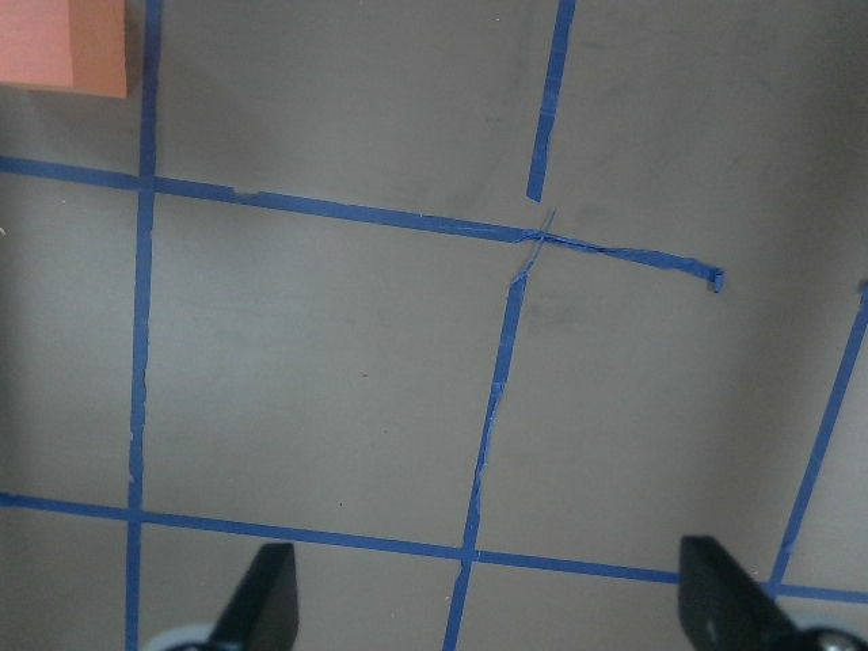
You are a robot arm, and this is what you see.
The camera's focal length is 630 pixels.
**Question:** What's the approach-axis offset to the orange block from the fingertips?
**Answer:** About 18.0 centimetres along the axis.

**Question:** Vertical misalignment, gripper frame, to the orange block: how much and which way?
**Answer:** Jog 18.6 centimetres up.

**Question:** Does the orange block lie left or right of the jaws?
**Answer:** Left for the orange block.

